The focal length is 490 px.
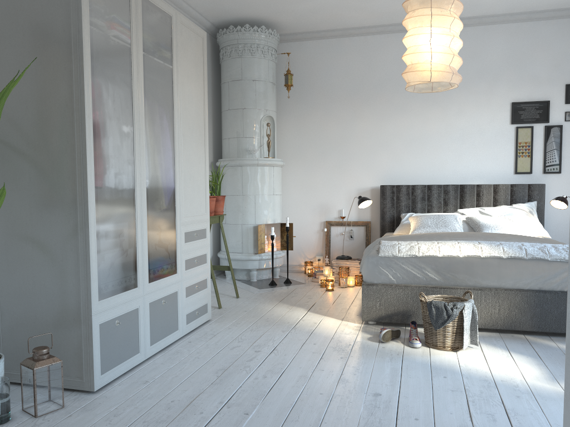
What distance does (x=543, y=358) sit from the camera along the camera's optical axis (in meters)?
2.92

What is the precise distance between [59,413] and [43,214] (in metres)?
0.95

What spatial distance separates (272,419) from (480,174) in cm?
415

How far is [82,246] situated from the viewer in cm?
240

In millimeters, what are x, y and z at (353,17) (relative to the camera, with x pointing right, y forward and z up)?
(722, 5223, 2173)

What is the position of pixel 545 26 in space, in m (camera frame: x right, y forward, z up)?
(2.71, 5.14, 2.05)

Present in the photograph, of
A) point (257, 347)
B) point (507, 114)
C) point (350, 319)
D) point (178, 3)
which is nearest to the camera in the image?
point (257, 347)

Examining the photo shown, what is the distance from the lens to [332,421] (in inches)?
84.5

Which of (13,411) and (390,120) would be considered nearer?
(13,411)

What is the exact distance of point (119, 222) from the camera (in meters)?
3.25

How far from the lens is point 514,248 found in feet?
11.2

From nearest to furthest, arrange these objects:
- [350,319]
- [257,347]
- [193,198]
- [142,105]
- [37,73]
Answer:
1. [37,73]
2. [142,105]
3. [257,347]
4. [193,198]
5. [350,319]

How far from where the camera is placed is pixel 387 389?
8.15 feet

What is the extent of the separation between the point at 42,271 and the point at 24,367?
482 millimetres

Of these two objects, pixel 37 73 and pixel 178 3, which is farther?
pixel 178 3

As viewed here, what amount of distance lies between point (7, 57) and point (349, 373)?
2.40 metres

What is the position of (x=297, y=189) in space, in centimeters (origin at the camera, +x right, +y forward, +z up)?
(15, 595, 39)

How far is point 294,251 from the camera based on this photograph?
6.00m

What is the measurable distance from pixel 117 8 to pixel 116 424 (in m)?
3.30

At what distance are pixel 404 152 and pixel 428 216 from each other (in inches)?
40.1

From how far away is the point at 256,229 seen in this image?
534 centimetres

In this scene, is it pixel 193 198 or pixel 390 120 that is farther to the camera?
pixel 390 120

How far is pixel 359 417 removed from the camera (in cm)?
217
